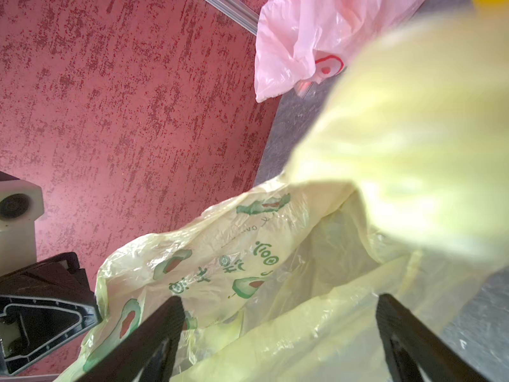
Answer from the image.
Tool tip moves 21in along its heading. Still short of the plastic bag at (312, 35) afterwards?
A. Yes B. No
B
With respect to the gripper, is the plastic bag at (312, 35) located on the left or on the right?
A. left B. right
B
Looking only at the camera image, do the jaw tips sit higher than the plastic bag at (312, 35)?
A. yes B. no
B
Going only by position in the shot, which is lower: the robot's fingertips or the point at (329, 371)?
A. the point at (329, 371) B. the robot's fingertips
A
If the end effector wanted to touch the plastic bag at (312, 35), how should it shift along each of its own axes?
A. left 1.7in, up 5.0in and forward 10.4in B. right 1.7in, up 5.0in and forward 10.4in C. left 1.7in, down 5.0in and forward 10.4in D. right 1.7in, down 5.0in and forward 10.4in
B
